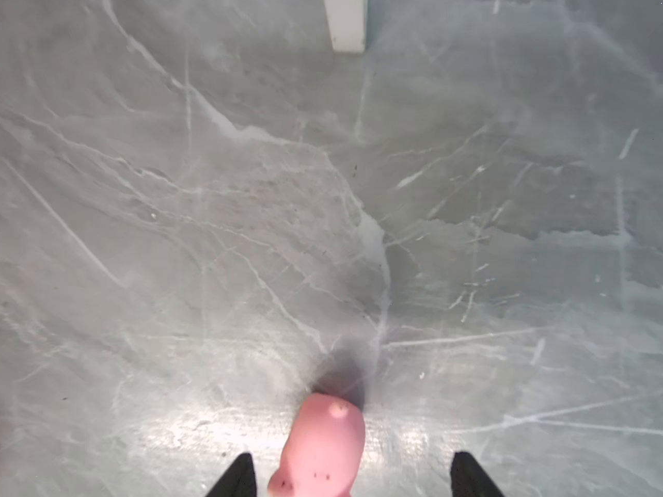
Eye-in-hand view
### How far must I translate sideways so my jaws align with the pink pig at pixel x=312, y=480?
14 millimetres left.

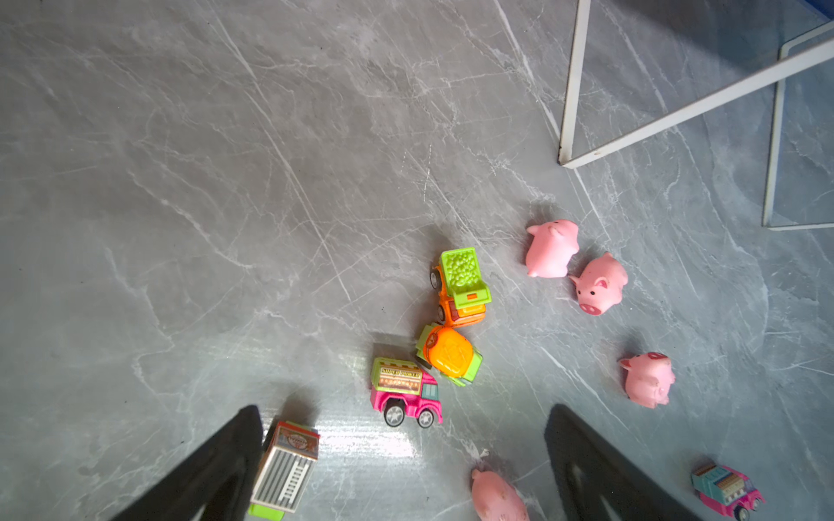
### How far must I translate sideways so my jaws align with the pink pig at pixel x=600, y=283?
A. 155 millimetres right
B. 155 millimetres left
A. 155 millimetres right

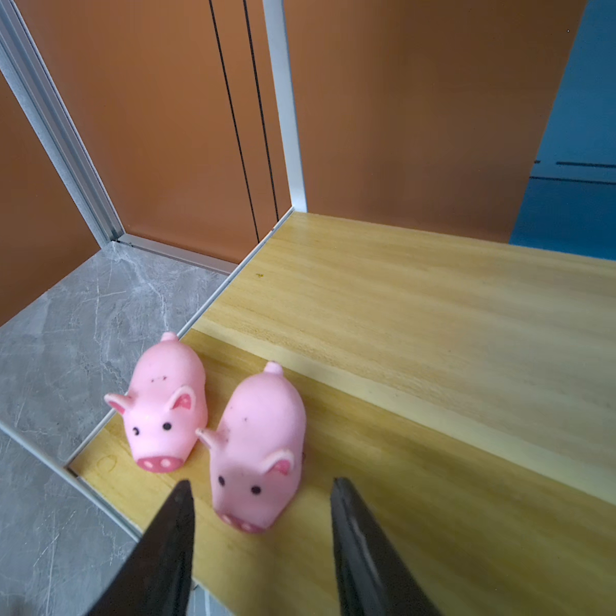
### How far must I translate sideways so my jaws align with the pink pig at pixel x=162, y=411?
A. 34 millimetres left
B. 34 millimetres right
A. 34 millimetres left

